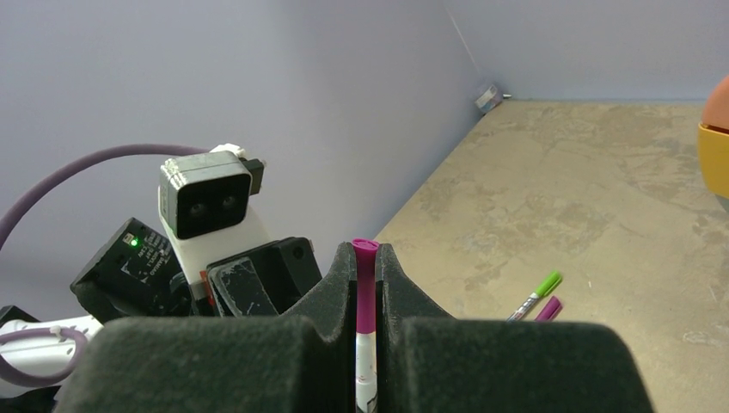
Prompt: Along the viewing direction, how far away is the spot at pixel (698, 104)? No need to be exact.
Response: Roughly 53 cm.

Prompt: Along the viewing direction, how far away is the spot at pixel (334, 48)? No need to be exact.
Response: Roughly 70 cm.

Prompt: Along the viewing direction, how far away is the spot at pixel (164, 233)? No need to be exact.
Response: Roughly 63 cm.

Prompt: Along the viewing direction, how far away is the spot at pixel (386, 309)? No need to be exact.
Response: Roughly 8 cm.

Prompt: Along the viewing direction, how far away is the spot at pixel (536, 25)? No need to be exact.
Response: Roughly 66 cm.

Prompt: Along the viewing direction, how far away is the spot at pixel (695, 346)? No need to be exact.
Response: Roughly 36 cm.

